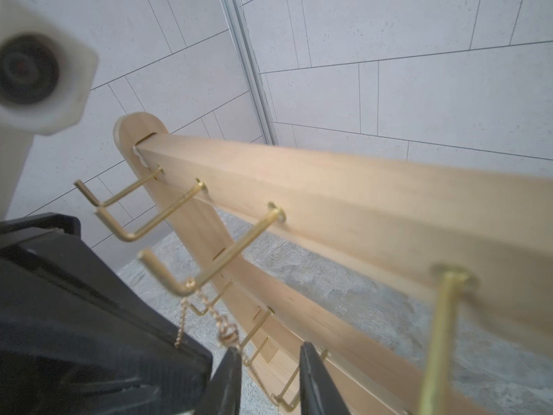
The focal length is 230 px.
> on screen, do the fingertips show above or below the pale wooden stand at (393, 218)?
In the frame, the fingertips are below the pale wooden stand at (393, 218).
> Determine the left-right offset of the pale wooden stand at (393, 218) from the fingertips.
From here, 2.1 centimetres to the right.
